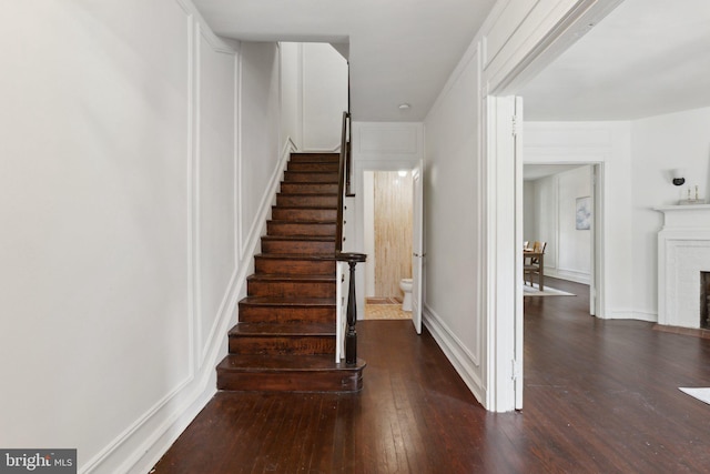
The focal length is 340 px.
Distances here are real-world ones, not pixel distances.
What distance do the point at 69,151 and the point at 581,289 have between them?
8101mm

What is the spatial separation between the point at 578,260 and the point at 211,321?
8.27 metres

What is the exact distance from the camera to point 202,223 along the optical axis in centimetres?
227

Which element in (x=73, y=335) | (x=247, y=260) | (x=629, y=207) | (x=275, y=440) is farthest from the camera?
(x=629, y=207)

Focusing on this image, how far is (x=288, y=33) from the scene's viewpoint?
8.02 feet

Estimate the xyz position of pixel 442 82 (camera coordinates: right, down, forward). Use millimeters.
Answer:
(828, -1467, 3195)

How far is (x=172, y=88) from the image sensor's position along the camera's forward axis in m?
1.89

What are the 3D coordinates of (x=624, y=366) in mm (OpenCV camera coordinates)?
(2306, 1112, 2879)

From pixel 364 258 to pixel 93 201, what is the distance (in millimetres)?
1631

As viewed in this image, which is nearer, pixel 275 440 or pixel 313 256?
pixel 275 440

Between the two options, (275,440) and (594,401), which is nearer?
(275,440)

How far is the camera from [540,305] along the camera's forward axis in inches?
211

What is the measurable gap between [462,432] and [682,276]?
157 inches

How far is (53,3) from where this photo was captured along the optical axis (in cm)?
115

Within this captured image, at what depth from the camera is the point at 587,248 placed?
7.58 meters

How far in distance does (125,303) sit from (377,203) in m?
4.93

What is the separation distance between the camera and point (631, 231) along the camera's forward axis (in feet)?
14.7

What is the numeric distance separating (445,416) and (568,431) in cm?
69

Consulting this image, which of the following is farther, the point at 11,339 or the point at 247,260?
the point at 247,260

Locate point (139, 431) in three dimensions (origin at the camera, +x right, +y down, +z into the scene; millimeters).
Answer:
(-1026, 923, 1597)

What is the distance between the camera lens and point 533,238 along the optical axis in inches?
368

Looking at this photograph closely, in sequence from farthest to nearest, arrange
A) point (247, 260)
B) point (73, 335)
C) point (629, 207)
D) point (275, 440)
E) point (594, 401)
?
point (629, 207) → point (247, 260) → point (594, 401) → point (275, 440) → point (73, 335)

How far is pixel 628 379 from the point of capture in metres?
2.63
